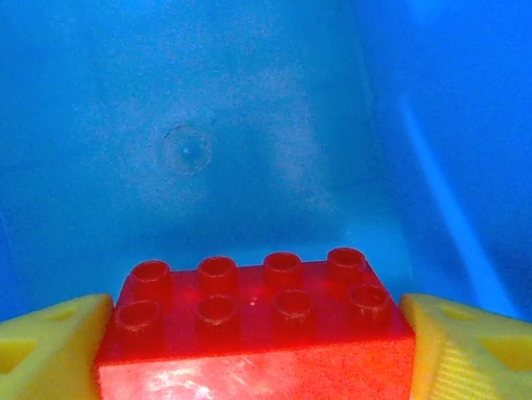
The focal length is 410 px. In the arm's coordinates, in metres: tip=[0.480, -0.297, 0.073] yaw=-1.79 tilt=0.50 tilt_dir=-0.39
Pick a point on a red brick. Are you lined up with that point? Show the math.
Red brick: at (259, 359)
Spot straight below the gripper: (256, 317)
Offset right in the picture ≈ -0.001 m
Offset up in the picture ≈ -0.003 m
Picture right, in the arm's axes = (cos(yaw), sin(yaw)) = (cos(-1.79), sin(-1.79)) = (-0.217, -0.976)
Picture up, in the arm's axes = (-sin(yaw), cos(yaw)) = (0.976, -0.217)
Move = offset right · picture right + offset up · picture up = -0.001 · (-0.217, -0.976) + (-0.003) · (0.976, -0.217) = (-0.003, 0.002) m
Target = tip + move = (0.480, -0.297) + (-0.003, 0.002) = (0.477, -0.295) m
Distance to move = √((-0.003)² + 0.002²) = 0.004 m
Lined up (within 0.02 m)? 0.004 < 0.02, so yes
